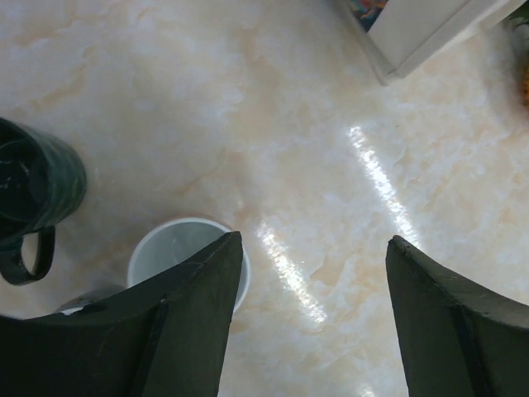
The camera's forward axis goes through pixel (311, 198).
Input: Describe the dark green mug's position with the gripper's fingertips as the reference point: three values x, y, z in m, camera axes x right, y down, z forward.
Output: (-0.250, -0.044, 0.153)
